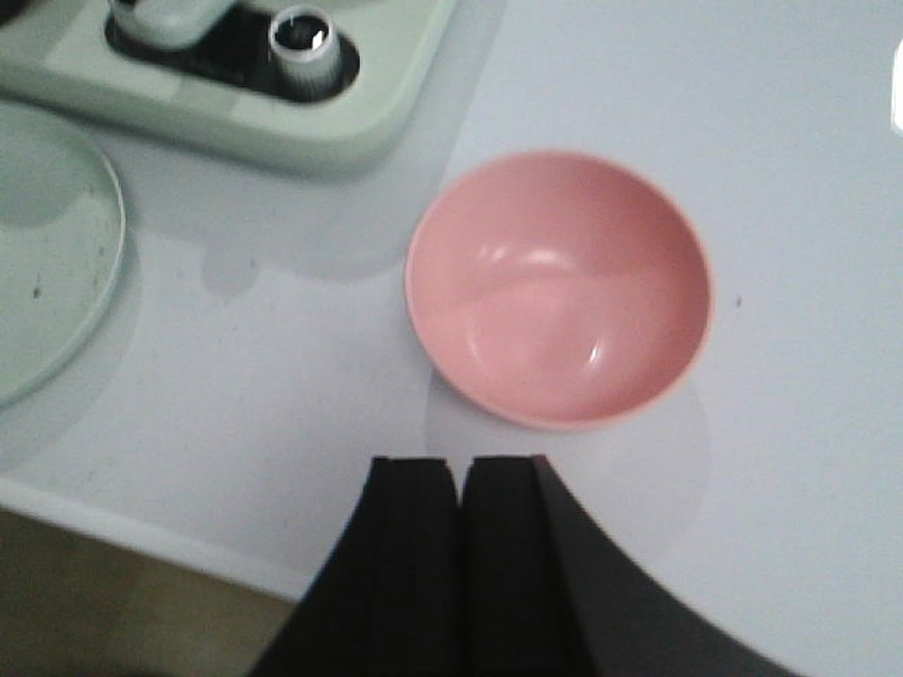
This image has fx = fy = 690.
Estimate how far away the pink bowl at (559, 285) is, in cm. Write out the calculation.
True span ≈ 13.8 cm
Edge pixels: (428, 353), (688, 223)
Span in pixels = √((688 − 428)² + (353 − 223)²) = 291 px
Depth = focal length × true span / span in pixels = 690 × 13.8 / 291 = 32.7 cm
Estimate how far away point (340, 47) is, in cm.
35.3
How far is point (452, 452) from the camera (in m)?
0.333
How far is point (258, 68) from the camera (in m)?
0.347
